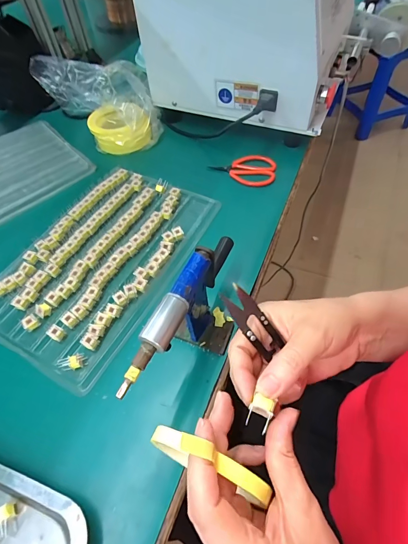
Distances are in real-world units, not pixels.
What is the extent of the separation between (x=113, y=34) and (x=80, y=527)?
3.606 ft

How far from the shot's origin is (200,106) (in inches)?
22.25

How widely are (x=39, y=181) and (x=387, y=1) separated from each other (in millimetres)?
1649

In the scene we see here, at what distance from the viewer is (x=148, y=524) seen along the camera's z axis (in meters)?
0.29

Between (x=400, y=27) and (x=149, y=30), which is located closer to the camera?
(x=149, y=30)

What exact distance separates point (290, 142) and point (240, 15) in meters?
0.21

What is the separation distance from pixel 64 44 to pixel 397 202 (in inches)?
64.00

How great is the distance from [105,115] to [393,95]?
5.395 feet

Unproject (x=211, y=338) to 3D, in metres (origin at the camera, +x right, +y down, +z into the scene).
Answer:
(0.009, 0.078, 0.377)

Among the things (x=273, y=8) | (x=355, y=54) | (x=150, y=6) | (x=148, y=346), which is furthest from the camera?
(x=355, y=54)

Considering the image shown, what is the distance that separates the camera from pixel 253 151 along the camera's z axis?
59.9cm

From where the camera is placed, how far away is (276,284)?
121.0 centimetres

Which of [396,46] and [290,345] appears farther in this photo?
[396,46]

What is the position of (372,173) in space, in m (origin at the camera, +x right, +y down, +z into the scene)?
(0.884, -0.517, 1.654)

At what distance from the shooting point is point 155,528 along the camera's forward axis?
29.0cm

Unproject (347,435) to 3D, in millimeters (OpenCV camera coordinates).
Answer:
(140, 159, 316)

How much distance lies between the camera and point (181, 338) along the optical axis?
383 mm

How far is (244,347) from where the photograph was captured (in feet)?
0.84

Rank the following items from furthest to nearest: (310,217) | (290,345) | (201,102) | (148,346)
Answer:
1. (310,217)
2. (201,102)
3. (148,346)
4. (290,345)

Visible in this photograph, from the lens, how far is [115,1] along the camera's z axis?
0.86m

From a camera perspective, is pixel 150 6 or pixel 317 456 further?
pixel 150 6

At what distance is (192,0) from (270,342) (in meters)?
0.49

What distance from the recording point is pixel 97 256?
44.2 cm
